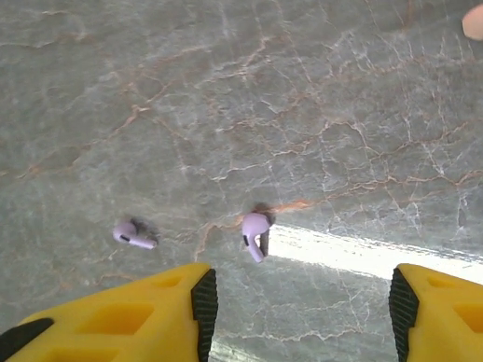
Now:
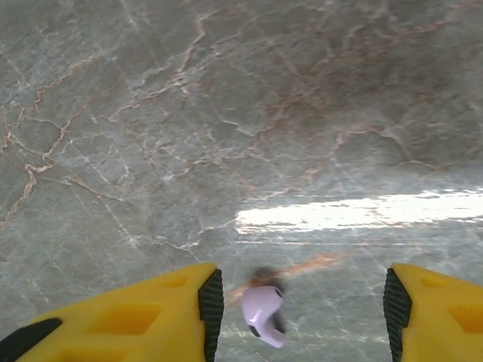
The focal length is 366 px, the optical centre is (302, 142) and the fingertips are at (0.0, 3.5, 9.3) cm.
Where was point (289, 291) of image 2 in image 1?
[275, 224]
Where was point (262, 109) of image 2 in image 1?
[286, 98]
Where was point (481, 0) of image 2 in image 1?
[417, 60]
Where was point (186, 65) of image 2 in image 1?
[249, 63]
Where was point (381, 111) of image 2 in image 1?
[353, 112]
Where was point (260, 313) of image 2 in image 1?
[253, 229]
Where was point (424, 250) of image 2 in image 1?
[365, 209]
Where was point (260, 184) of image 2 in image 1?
[274, 144]
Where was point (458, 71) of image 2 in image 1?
[399, 97]
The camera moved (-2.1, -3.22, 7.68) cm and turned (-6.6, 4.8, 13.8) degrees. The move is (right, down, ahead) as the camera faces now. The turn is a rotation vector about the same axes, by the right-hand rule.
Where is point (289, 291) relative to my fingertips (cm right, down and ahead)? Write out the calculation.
Match in image 1: (275, 224)
Lens distortion: small
With the camera's turn undone = (275, 224) rotated by (6.6, -4.8, -13.8) degrees = (260, 189)
Parallax in y = 189 − 291 = -102 px
Pixels from centre = 189 − 142 = 47 px
Depth = (focal length × move down − pixels from centre × move ahead) / parallax = (366 × (-3.22) − 47 × 7.68) / (-102) = (-1178.52 − 360.96) / (-102) = -1539.48 / (-102) = 15.1 cm
Right of the camera = (x − centre x) × depth / focal length = (289 − 302) × 15.1 / 366 = -0.5 cm
Down from the camera = (y − centre y) × depth / focal length = (291 − 142) × 15.1 / 366 = 6.1 cm
From the fingertips = (right, down, depth) − fingertips = (-0.5, 6.1, 15.1) − (0.0, 3.5, 9.3) = (-0.5, 2.6, 5.8) cm
Between the fingers? no
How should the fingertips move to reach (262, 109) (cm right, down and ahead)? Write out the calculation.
Match in image 1: (286, 98)
Lens distortion: small
With the camera's turn undone = (286, 98) rotated by (6.6, -4.8, -13.8) degrees = (239, 63)
Parallax in y = 63 − 109 = -46 px
Pixels from centre = 63 − 142 = -79 px
Depth = (focal length × move down − pixels from centre × move ahead) / parallax = (366 × (-3.22) − (-79) × 7.68) / (-46) = (-1178.52 − (-606.72)) / (-46) = -571.8 / (-46) = 12.4 cm
Right of the camera = (x − centre x) × depth / focal length = (262 − 302) × 12.4 / 366 = -1.4 cm
Down from the camera = (y − centre y) × depth / focal length = (109 − 142) × 12.4 / 366 = -1.1 cm
From the fingertips = (right, down, depth) − fingertips = (-1.4, -1.1, 12.4) − (0.0, 3.5, 9.3) = (-1.4, -4.6, 3.1) cm
Between the fingers? no
